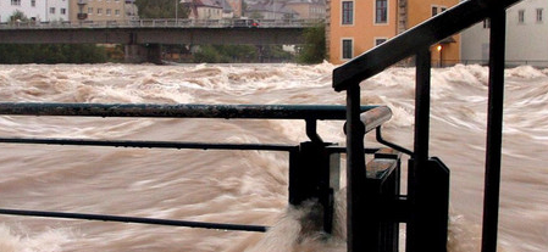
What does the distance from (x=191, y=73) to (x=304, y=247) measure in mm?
35415

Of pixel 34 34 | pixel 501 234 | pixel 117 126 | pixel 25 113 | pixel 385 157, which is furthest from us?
pixel 34 34

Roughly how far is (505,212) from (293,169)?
16.8 ft

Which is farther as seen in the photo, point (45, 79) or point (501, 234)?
point (45, 79)

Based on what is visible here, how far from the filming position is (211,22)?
2275 inches

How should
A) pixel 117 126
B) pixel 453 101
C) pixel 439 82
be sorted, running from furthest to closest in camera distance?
pixel 439 82 → pixel 453 101 → pixel 117 126

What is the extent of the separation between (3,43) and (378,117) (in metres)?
65.7

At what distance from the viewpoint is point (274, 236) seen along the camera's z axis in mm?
2728

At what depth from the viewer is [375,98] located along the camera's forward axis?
1898cm

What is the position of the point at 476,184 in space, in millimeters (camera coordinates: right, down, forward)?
(2569, 740, 9152)

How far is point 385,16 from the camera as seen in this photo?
50435mm

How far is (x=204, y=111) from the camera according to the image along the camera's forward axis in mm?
2566

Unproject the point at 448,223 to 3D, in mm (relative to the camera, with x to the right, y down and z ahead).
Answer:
(511, 285, 2121)

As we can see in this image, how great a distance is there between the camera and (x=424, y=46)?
5.45 ft

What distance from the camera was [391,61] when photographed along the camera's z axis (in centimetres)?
170

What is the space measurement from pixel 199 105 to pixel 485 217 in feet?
4.04

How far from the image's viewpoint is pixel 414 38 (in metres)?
1.65

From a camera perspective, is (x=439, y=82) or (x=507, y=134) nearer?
(x=507, y=134)

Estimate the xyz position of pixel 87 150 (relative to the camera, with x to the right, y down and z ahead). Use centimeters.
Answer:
(-273, 35, 1055)

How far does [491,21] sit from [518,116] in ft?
57.2

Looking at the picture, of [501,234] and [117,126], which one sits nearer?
[501,234]

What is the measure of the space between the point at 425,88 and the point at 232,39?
55.3 metres

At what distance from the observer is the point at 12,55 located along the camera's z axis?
69.2 m
